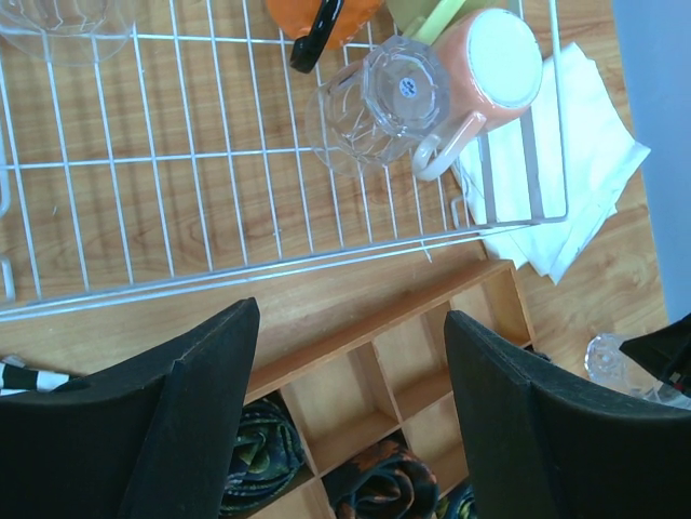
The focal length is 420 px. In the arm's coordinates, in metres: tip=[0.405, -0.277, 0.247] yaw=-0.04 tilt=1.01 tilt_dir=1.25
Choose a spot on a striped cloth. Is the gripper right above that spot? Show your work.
Striped cloth: at (17, 378)
Going straight down, the gripper lands at: (244, 301)
Gap right in the picture ≈ -0.152 m
Gap up in the picture ≈ -0.054 m
Picture right, in the arm's axes = (cos(yaw), sin(yaw)) = (cos(-0.04), sin(-0.04)) = (0.999, -0.040)
Picture up, in the arm's axes = (-sin(yaw), cos(yaw)) = (0.040, 0.999)
Move = gap right × picture right + gap up × picture up = -0.152 × (0.999, -0.040) + (-0.054) × (0.040, 0.999) = (-0.154, -0.048) m
New position = tip + move = (0.405, -0.277) + (-0.154, -0.048) = (0.251, -0.325) m
Length of the move = √((-0.154)² + (-0.048)²) = 0.161 m
Lined up (within 0.02 m)? 0.161 ≥ 0.02, so no
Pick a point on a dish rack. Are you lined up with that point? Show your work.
Dish rack: at (162, 173)
Going straight down, the gripper lands at: (244, 301)
Gap right in the picture ≈ -0.069 m
Gap up in the picture ≈ 0.100 m
Picture right, in the arm's axes = (cos(yaw), sin(yaw)) = (cos(-0.04), sin(-0.04)) = (0.999, -0.040)
Picture up, in the arm's axes = (-sin(yaw), cos(yaw)) = (0.040, 0.999)
Move = gap right × picture right + gap up × picture up = -0.069 × (0.999, -0.040) + 0.100 × (0.040, 0.999) = (-0.065, 0.103) m
New position = tip + move = (0.405, -0.277) + (-0.065, 0.103) = (0.340, -0.174) m
Length of the move = √((-0.065)² + 0.103²) = 0.122 m
Lined up (within 0.02 m)? 0.122 ≥ 0.02, so no
